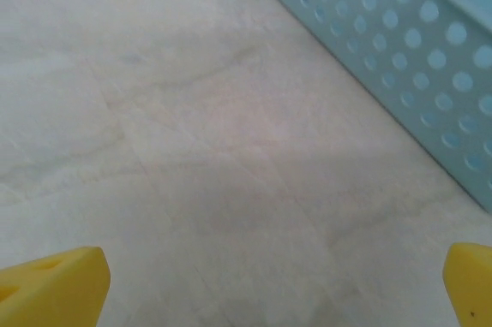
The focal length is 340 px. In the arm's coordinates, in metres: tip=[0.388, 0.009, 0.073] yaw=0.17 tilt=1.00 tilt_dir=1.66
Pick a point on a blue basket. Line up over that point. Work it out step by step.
Blue basket: pixel (433, 24)
Where the gripper would land: (256, 289)
Offset right in the image ≈ 0.070 m
Offset up in the image ≈ 0.100 m
Image right, in the arm's axes = (cos(yaw), sin(yaw)) = (cos(0.17), sin(0.17)) = (0.986, 0.169)
Image up, in the arm's axes = (-sin(yaw), cos(yaw)) = (-0.169, 0.986)
Move = offset right × image right + offset up × image up = 0.070 × (0.986, 0.169) + 0.100 × (-0.169, 0.986) = (0.052, 0.110) m
Goal = tip + move = (0.388, 0.009) + (0.052, 0.110) = (0.440, 0.119) m
Distance to move = √(0.052² + 0.110²) = 0.122 m
Lined up to begin with (within 0.02 m)? 0.122 ≥ 0.02, so no
